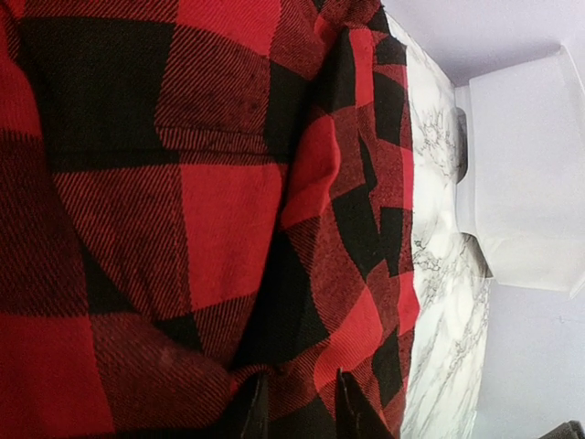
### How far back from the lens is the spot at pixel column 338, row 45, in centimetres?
11.7 centimetres or so.

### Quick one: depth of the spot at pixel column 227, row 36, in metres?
Looks like 0.074 metres.

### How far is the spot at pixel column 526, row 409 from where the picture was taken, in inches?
It's roughly 20.2 inches from the lens.

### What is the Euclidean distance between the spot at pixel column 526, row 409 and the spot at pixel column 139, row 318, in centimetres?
85.3 centimetres

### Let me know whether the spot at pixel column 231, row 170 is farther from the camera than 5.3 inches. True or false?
False

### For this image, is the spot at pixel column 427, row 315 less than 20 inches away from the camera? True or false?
True

